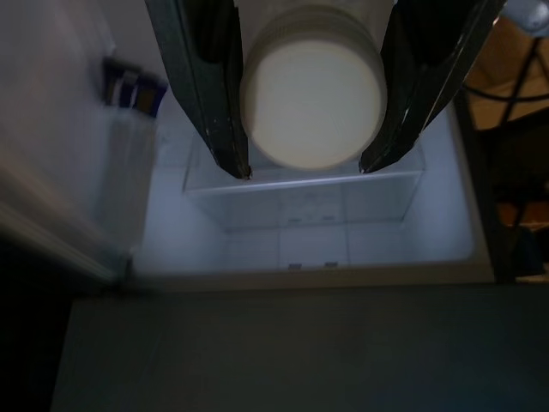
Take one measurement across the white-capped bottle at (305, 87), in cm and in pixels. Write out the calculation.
Physical span ~ 3.3 cm
Endpoints: (240, 87), (385, 87)
Span in the image = 385 - 240 = 145 px
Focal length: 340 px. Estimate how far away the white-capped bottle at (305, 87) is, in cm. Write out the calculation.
Distance = focal length * physical span / span in the image = 340 * 3.3 / 145 = 7.7 cm
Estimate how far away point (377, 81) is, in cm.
7.6
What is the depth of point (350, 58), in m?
0.073
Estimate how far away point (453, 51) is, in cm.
6.5
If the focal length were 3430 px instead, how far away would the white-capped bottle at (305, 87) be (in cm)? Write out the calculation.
Distance = focal length * physical span / span in the image = 3430 * 3.3 / 145 = 78.1 cm
